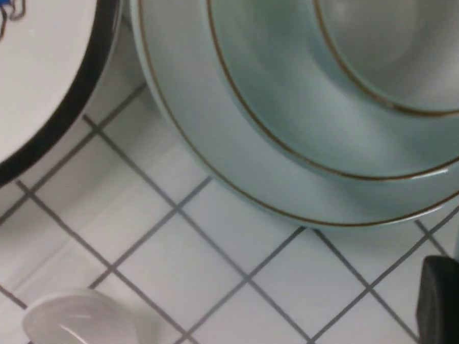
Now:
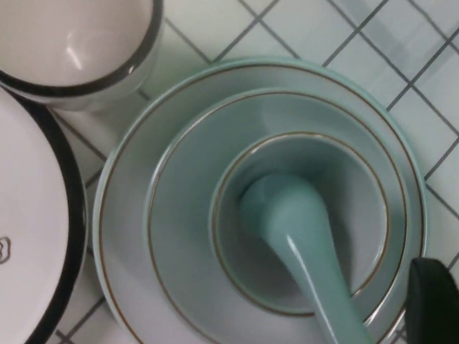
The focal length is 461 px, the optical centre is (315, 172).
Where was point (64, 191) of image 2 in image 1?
out of view
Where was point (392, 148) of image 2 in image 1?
out of view
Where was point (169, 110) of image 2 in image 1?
out of view
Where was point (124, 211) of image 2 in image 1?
out of view
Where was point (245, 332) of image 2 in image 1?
[321, 143]
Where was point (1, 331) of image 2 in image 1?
[17, 106]
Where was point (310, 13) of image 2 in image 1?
out of view
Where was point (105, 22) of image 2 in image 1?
out of view
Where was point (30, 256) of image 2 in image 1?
[51, 16]
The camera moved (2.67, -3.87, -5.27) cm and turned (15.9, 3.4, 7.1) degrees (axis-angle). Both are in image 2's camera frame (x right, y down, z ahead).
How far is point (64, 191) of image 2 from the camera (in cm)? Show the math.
In image 1: out of view, so can't triangulate
Estimated depth ~ 22.6 cm
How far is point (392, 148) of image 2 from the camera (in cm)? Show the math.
In image 1: out of view, so can't triangulate
Estimated depth ~ 26.7 cm
